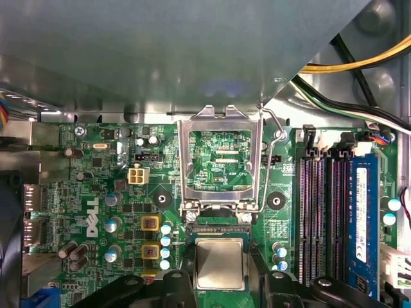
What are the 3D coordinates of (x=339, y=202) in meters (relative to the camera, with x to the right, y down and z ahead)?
(0.085, 0.028, 0.160)

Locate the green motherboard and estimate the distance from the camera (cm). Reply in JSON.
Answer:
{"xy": [97, 192], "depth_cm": 16.8}

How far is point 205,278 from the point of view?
0.157m

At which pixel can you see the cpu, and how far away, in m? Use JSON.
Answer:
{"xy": [220, 265], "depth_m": 0.156}

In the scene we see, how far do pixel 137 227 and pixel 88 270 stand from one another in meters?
0.043

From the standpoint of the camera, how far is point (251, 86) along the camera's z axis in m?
0.111

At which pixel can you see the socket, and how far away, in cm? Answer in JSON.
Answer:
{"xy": [218, 229], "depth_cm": 16.0}

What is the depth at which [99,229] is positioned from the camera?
16.7 cm

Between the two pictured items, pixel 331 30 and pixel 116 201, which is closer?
pixel 331 30

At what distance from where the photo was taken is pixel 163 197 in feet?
0.548

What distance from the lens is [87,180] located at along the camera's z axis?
16.5 cm

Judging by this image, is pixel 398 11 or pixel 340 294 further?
pixel 398 11

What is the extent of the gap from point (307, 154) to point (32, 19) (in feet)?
0.467

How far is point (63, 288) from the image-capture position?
0.166m

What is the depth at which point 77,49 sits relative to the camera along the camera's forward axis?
3.02 inches

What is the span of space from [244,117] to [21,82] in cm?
10.8

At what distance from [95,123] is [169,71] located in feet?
0.316

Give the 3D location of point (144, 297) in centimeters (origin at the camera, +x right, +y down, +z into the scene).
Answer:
(-2.3, 5.3, 9.6)

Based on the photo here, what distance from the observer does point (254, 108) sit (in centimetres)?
15.7

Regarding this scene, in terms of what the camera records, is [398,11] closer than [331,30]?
No
